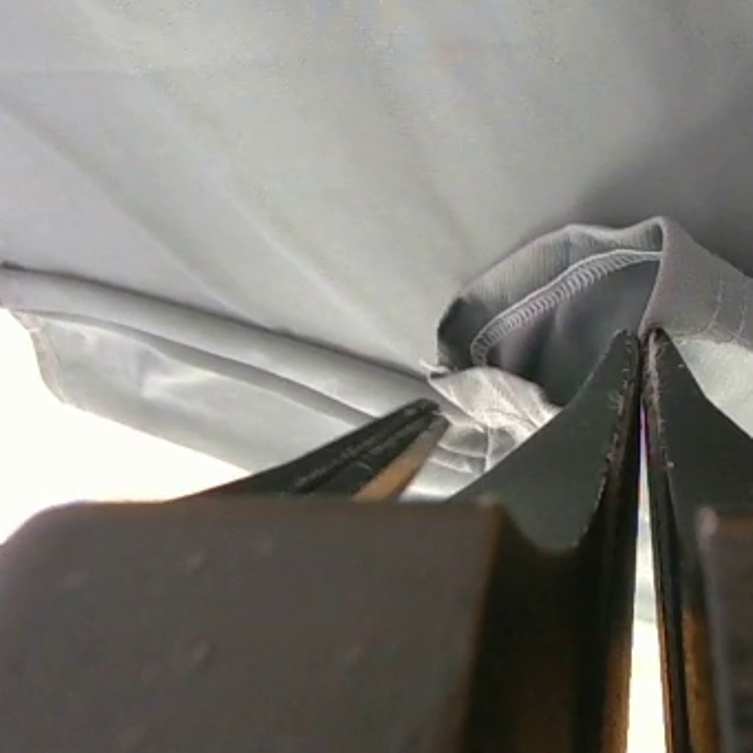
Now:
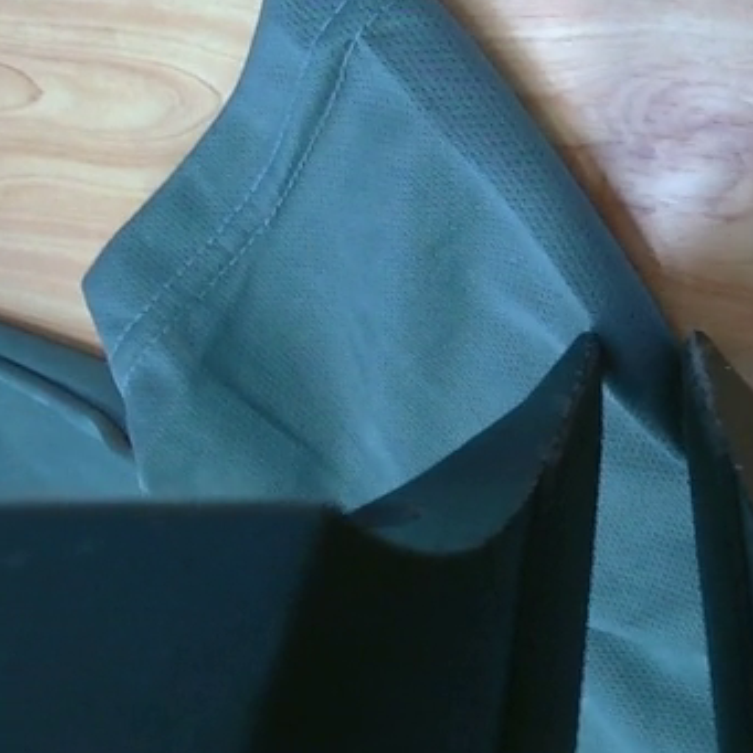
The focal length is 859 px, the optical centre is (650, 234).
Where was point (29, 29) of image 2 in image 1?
out of view
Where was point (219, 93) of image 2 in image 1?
out of view
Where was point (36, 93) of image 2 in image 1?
out of view
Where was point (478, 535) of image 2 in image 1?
on the gripper
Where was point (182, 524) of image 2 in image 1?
on the gripper
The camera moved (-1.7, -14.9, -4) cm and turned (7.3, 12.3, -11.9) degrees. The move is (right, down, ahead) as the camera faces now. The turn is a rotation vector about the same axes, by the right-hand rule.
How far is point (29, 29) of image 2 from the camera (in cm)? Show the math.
Match in image 1: out of view, so can't triangulate
Estimated depth ≈ 19.3 cm
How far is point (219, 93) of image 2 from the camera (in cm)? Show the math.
Match in image 1: out of view, so can't triangulate
Estimated depth ≈ 17.6 cm
